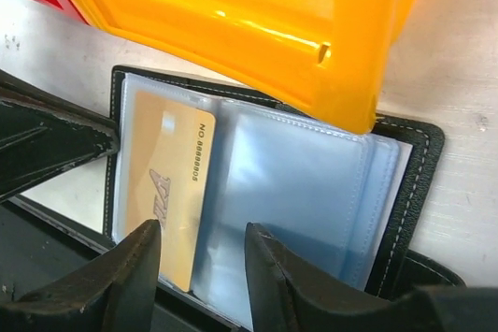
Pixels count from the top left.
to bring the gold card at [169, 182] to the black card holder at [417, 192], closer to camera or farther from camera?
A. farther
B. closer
B
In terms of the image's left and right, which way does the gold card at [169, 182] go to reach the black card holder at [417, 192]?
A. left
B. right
B
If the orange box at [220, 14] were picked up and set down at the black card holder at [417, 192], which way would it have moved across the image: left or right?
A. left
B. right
B
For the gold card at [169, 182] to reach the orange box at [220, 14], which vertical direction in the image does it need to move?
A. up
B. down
A
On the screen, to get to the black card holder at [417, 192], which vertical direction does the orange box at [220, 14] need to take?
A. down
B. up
A
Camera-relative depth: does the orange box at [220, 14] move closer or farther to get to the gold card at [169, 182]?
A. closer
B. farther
B
